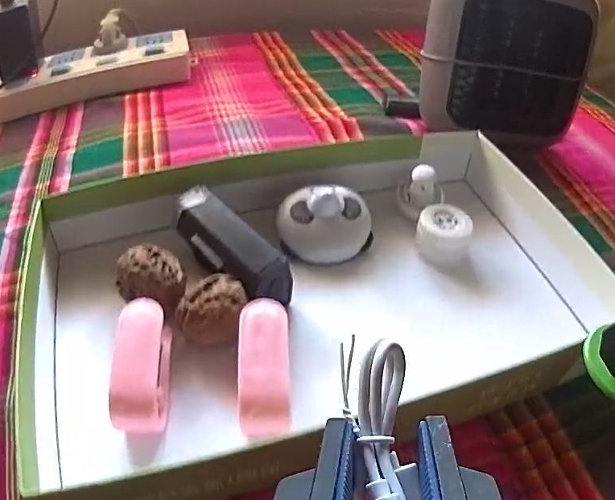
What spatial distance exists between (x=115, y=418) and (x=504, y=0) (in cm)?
29.7

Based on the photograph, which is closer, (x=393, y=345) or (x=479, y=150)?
(x=393, y=345)

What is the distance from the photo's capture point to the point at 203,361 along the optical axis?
190 mm

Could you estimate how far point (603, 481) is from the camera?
15.2 centimetres

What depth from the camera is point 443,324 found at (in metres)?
0.208

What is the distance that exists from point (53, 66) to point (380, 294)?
350 mm

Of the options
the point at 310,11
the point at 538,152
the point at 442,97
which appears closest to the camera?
the point at 442,97

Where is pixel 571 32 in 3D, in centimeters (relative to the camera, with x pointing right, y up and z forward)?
(16.4, 14.7, 26.7)

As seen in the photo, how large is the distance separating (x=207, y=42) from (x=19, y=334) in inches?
15.65

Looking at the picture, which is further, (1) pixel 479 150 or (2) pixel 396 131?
(2) pixel 396 131

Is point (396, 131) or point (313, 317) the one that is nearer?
point (313, 317)

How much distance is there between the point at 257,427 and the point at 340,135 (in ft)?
0.738

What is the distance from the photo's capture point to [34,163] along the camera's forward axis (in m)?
0.303

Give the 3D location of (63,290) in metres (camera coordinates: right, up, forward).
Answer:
(-0.116, -0.016, 0.215)

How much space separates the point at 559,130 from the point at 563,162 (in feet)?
0.093

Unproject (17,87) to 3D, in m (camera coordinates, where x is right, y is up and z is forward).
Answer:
(-0.244, 0.139, 0.347)

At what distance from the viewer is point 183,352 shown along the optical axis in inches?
7.59

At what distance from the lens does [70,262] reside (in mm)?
228

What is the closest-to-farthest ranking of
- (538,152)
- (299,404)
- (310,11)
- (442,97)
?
(299,404) < (442,97) < (538,152) < (310,11)

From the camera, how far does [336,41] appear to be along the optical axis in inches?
19.20

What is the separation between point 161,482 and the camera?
12.6cm

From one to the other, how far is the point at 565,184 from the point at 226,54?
323mm

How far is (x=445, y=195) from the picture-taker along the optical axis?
278 millimetres
